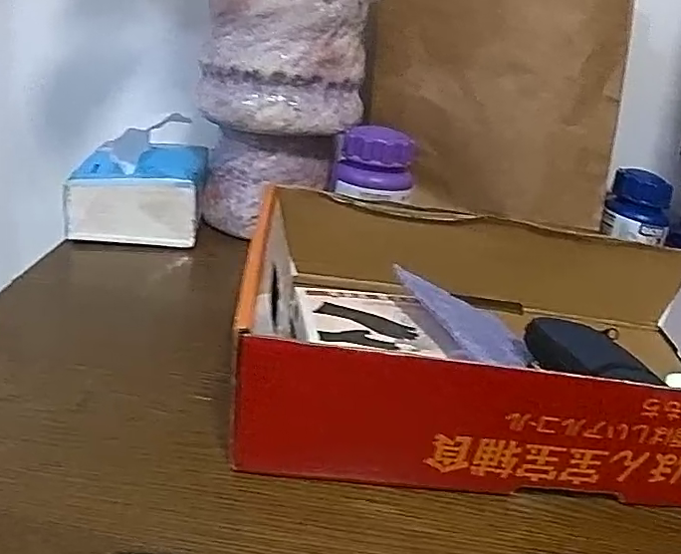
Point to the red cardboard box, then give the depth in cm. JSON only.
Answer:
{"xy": [500, 431], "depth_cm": 31.1}

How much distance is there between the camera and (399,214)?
1.662ft

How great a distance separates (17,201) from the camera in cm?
73.4

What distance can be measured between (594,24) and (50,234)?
56.3 centimetres

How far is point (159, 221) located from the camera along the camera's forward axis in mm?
554

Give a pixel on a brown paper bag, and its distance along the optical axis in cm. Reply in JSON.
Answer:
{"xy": [500, 83], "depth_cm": 56.4}

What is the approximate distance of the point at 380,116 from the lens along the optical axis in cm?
60.8

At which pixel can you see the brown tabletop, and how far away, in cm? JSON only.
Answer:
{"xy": [72, 382], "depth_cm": 37.4}

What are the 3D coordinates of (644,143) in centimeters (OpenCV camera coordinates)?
(27.6, -12.9, 63.6)

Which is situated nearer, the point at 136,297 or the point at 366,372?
the point at 366,372

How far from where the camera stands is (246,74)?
0.53 meters

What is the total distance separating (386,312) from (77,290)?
20.7 cm

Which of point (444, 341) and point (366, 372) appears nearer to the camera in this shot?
point (366, 372)

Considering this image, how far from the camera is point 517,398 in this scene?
30.3cm

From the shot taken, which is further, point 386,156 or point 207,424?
point 386,156

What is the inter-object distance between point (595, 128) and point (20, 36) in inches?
21.21

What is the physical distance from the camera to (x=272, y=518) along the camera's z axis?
11.68 inches

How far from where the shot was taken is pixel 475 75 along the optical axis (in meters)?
0.57

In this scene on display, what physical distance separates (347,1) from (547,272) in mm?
247

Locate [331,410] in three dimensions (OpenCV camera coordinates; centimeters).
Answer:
(-0.4, 5.5, 30.5)
